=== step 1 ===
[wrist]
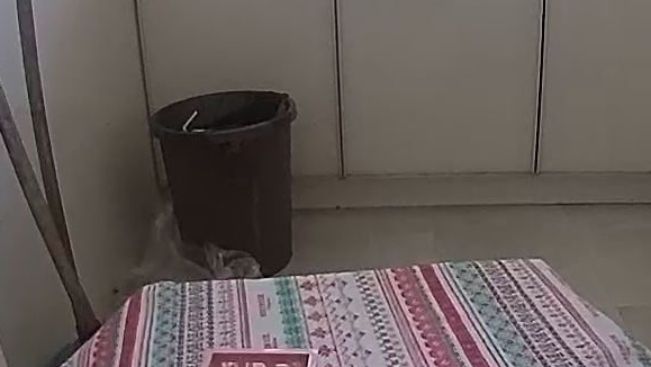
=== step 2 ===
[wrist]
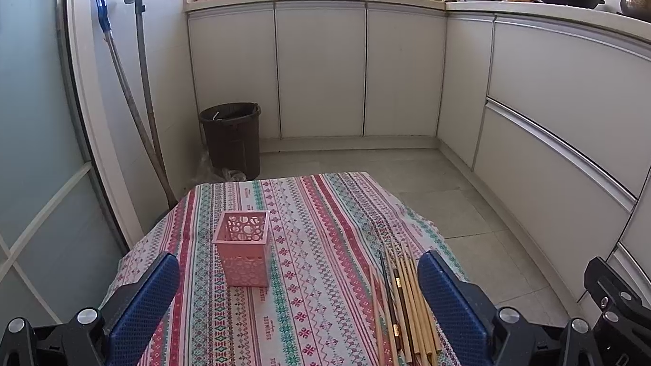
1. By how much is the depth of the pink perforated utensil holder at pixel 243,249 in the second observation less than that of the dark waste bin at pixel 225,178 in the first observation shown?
72.3 cm
